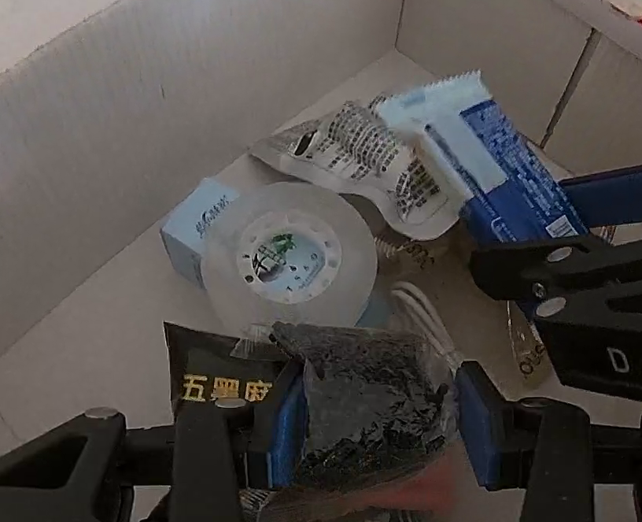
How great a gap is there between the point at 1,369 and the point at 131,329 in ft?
0.203

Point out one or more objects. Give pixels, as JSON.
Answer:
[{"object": "open cardboard box", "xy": [90, 149]}, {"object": "small white-blue box", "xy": [201, 222]}, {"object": "clear printed packet", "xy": [365, 158]}, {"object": "black pouch", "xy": [215, 379]}]

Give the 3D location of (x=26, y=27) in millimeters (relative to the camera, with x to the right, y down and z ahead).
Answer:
(-204, -156, 349)

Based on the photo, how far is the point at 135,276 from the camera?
24.1 cm

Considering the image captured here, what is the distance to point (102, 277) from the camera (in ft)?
0.787

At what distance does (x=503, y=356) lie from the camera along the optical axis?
0.749 feet

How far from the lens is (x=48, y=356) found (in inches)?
8.91

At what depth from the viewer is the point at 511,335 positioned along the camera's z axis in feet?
0.760

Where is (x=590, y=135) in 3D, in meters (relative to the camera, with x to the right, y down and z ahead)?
(0.132, -0.063, 0.270)

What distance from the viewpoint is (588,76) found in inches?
9.91

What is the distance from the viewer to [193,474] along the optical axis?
0.272 ft

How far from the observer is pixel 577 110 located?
0.880 feet
